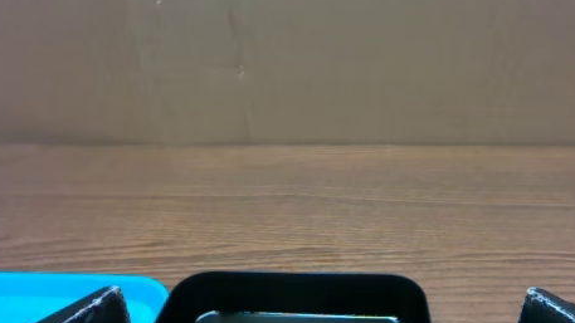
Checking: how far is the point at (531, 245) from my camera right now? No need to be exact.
0.38 m

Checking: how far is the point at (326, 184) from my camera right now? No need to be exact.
0.53 m

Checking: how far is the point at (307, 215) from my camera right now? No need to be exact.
0.46 m

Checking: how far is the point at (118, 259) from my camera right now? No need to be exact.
0.42 m

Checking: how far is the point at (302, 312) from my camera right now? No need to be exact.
0.33 m

